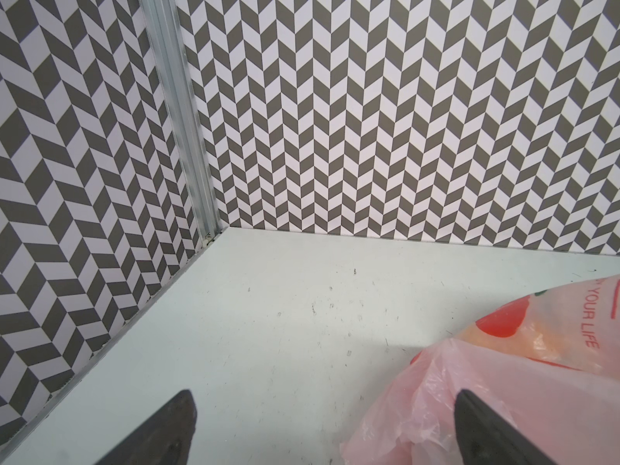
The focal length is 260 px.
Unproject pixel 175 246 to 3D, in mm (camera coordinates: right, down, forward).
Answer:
(-241, 26, 465)

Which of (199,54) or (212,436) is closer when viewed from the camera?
(212,436)

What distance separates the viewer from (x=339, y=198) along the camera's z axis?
0.477m

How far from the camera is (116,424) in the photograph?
0.210m

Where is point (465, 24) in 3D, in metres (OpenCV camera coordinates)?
(0.201, -0.251, 0.350)

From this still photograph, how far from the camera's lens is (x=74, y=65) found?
0.289 meters

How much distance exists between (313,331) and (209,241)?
320 millimetres

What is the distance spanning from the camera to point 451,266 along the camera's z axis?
402 mm

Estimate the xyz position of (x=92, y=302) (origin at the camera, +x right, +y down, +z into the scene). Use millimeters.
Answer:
(-268, 82, 315)

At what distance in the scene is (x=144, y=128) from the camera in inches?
15.12

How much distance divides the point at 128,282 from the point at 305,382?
0.293 meters

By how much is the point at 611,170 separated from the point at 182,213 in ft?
2.241

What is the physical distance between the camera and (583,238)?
1.408 feet

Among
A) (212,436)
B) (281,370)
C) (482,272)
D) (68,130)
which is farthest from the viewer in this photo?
(482,272)

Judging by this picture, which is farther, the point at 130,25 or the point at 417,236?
the point at 417,236

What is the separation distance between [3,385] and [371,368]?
34.6cm

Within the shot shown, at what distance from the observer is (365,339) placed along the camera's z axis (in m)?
0.277

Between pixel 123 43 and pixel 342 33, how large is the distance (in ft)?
0.953

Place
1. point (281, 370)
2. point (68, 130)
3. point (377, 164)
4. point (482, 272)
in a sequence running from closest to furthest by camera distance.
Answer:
point (281, 370) < point (68, 130) < point (482, 272) < point (377, 164)

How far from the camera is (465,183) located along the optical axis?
0.429 metres

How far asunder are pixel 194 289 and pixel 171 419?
0.300 metres

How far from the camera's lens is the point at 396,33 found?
0.369m
